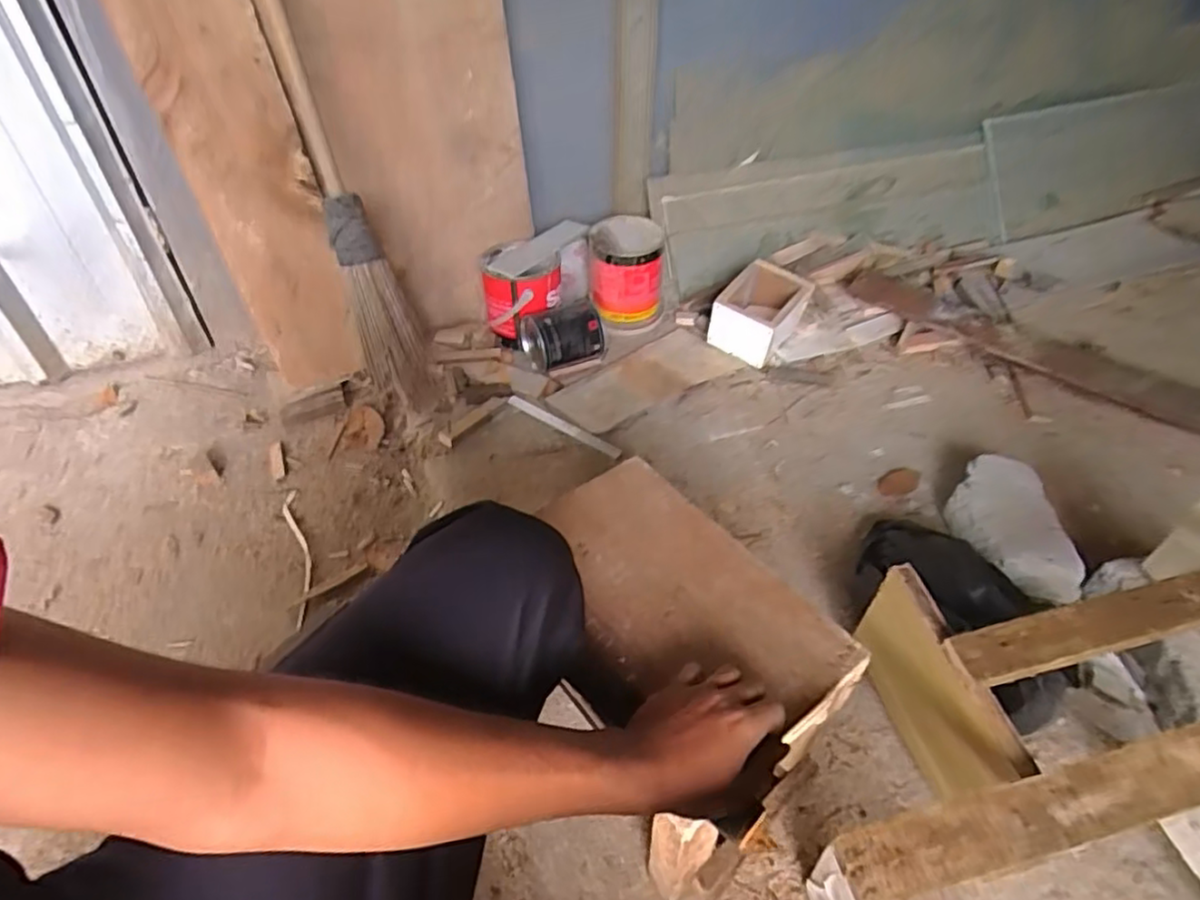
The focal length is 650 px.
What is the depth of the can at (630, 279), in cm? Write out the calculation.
Endpoints: (625, 214), (625, 329)
Real span: about 23.8 cm
Apparent span = 329 - 214 = 115 px
Distance = focal length * real span / apparent span = 650 * 23.8 / 115 = 134.5 cm
